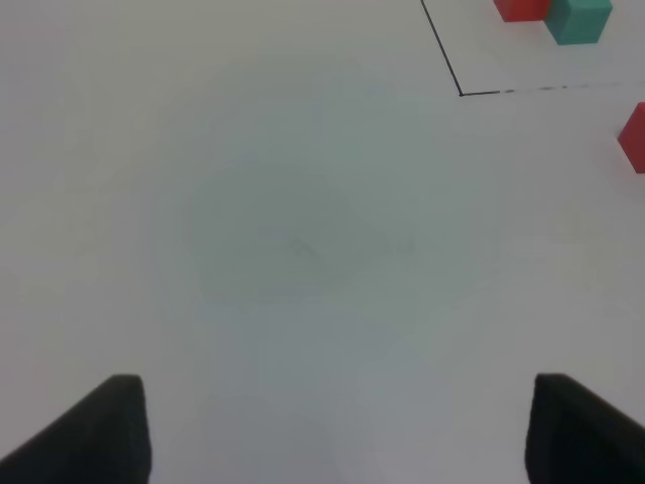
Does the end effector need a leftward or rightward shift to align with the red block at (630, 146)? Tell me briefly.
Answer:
From the hand's current position, the red block at (630, 146) is to the right.
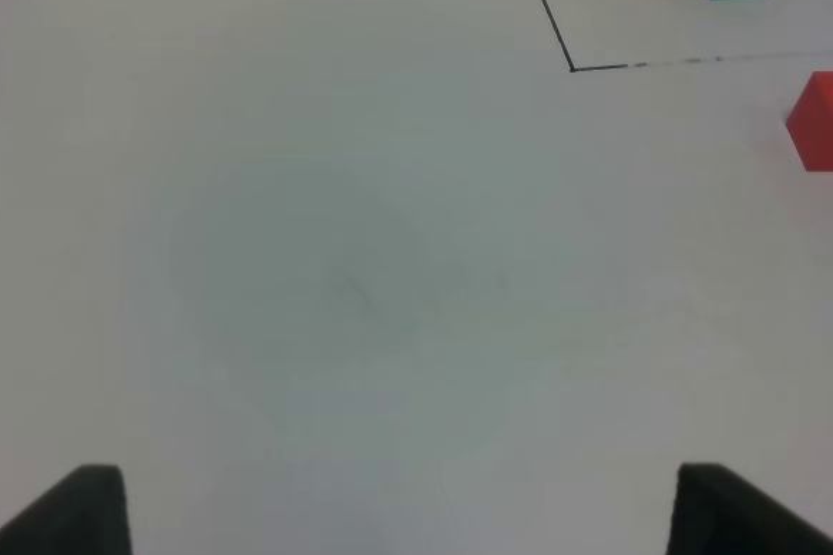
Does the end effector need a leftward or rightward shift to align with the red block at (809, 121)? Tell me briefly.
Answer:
From the hand's current position, the red block at (809, 121) is to the right.
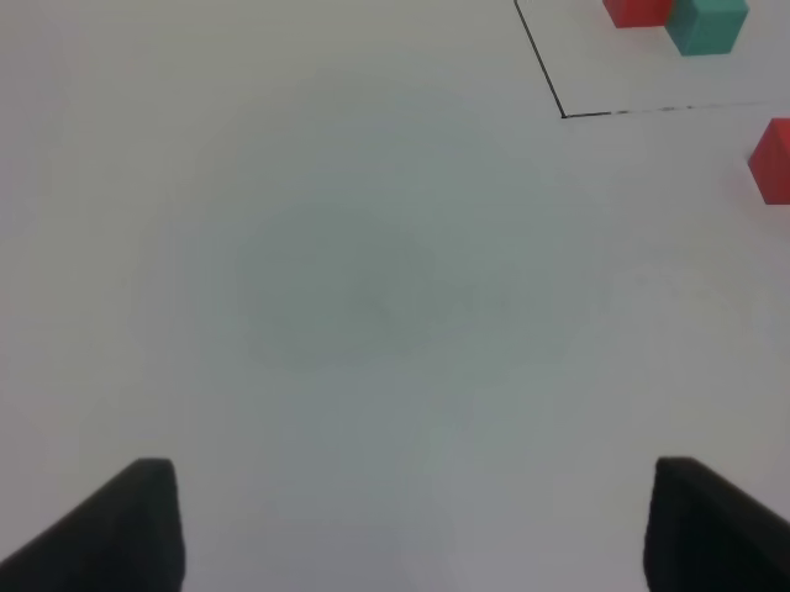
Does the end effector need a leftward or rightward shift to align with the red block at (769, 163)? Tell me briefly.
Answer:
From the hand's current position, the red block at (769, 163) is to the right.
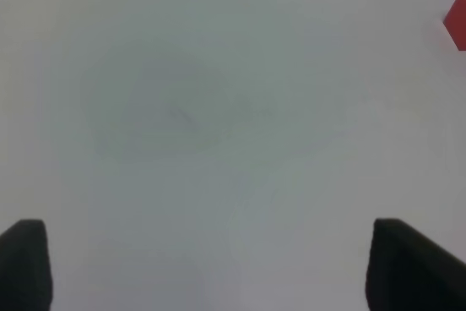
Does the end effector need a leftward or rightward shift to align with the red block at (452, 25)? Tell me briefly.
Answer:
From the hand's current position, the red block at (452, 25) is to the right.
